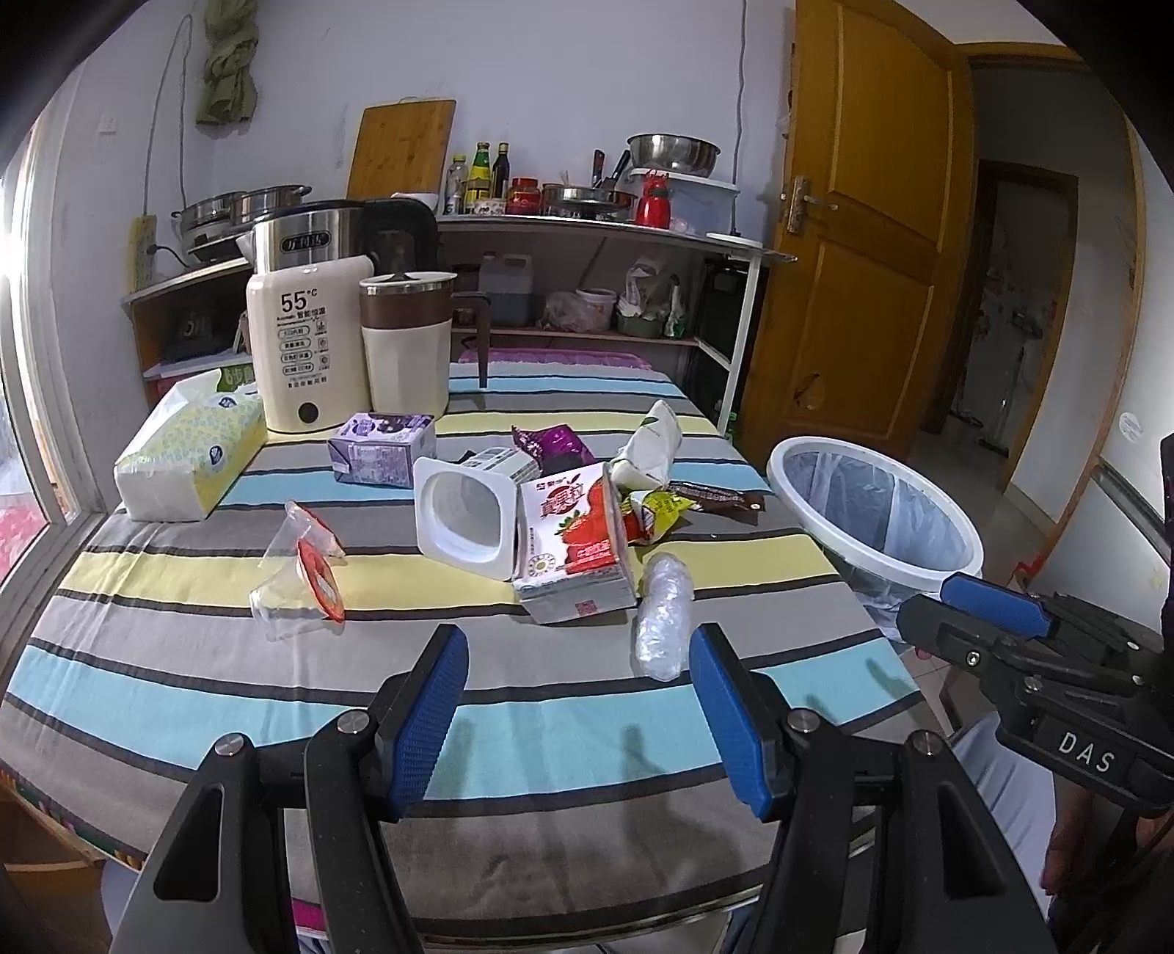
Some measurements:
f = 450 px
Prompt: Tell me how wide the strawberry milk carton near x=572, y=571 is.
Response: 5.3 cm

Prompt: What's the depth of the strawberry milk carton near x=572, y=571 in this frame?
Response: 19.9 cm

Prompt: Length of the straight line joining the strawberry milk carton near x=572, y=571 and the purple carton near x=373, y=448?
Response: 18.5 cm

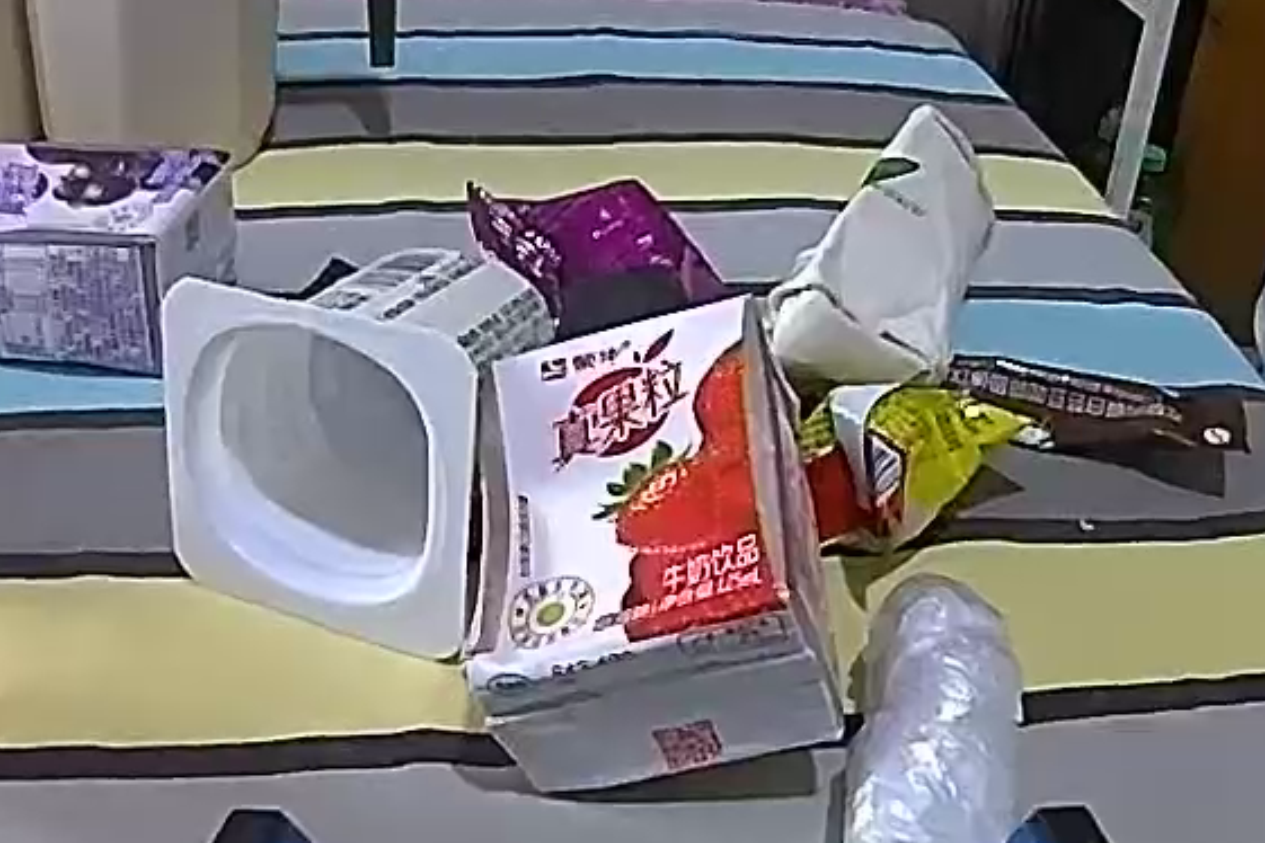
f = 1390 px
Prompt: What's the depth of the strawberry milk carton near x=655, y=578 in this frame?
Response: 20.8 cm

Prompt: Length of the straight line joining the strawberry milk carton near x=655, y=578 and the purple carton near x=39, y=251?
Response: 17.9 cm

